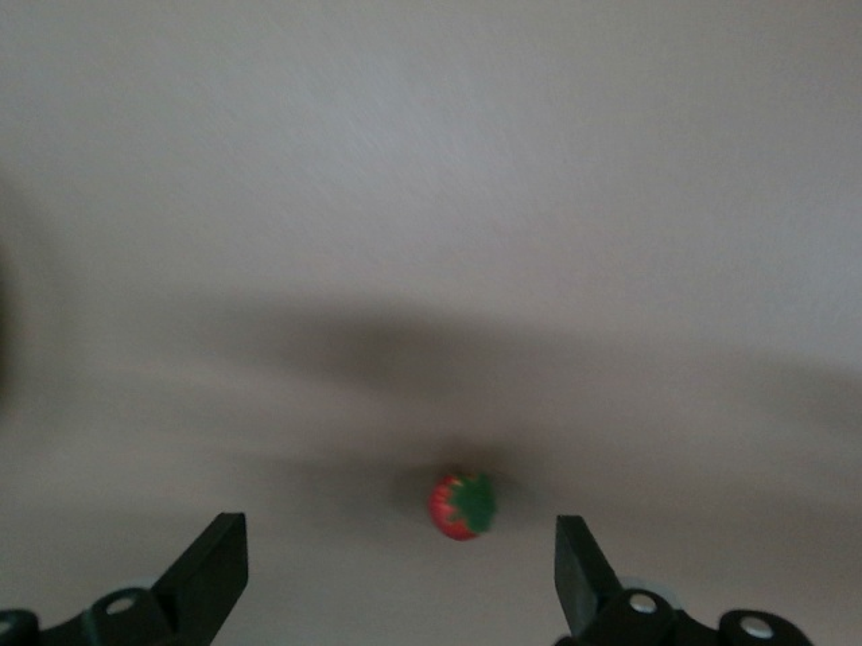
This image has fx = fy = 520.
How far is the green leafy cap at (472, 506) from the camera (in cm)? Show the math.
Actual size ≈ 2.5 cm
Edges: (470, 476), (474, 532)
Apparent size = √((474 − 470)² + (532 − 476)²) = 56 px
Distance from the camera = focal length × actual size / apparent size = 520 × 2.5 / 56 = 23.2 cm
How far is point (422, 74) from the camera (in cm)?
22.6
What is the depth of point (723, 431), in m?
0.26
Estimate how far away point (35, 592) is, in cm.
25.8
